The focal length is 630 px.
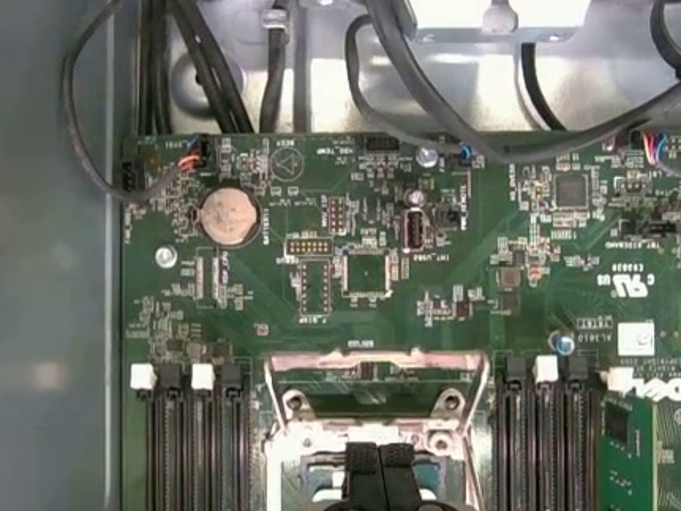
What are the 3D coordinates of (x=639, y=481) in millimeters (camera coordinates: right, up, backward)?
(93, -70, -196)

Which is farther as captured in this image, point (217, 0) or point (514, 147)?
point (217, 0)

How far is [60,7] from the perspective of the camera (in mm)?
184

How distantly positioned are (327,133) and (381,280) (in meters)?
0.056

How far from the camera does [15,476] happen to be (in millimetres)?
163

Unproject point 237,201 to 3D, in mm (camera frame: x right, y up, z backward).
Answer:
(-36, 19, -221)

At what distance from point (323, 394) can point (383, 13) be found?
13.2cm

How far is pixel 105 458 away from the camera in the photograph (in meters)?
0.220

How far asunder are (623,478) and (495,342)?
2.31 inches

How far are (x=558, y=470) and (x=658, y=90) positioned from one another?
146mm

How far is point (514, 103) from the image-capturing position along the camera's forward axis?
23.7 cm

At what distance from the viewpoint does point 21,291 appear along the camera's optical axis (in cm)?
16.5

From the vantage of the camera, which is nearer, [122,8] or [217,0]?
[122,8]

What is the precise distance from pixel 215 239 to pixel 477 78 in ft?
0.381

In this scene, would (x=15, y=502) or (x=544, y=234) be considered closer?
(x=15, y=502)

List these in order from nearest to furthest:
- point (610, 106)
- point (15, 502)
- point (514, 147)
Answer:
point (15, 502)
point (514, 147)
point (610, 106)

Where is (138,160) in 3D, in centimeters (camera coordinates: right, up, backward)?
(-7.3, 3.5, -22.7)

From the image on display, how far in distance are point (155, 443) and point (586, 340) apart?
0.157 meters

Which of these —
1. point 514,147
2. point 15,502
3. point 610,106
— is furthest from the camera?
point 610,106

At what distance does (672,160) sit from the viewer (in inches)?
8.79

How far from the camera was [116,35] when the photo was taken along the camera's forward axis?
222mm

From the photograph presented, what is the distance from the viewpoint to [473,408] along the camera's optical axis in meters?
0.223

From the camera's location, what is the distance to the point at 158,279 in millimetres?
227
